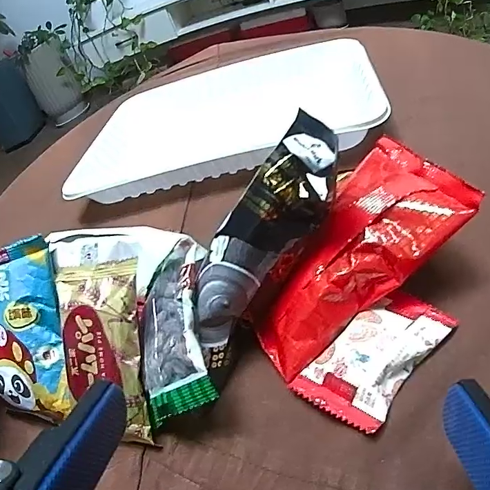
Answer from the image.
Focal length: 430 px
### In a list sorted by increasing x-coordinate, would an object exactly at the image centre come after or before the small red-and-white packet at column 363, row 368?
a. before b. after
a

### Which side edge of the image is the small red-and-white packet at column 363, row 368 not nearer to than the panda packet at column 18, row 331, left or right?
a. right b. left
b

